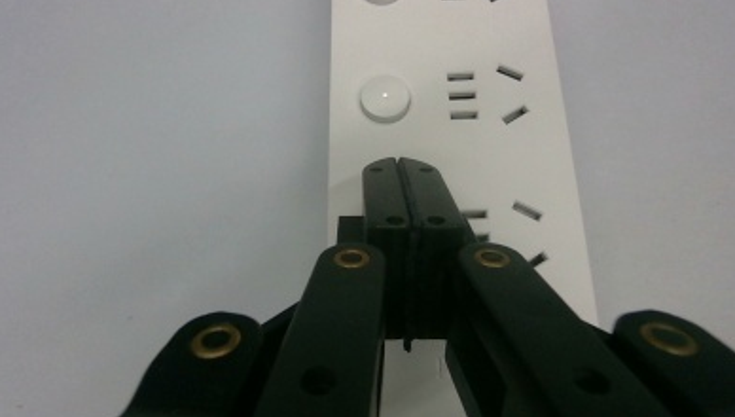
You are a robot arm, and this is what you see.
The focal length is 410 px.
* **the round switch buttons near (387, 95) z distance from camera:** 0.122 metres
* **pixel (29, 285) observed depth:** 0.147 metres
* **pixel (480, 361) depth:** 0.070 metres
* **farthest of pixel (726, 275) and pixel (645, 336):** pixel (726, 275)
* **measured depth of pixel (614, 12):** 0.162 metres
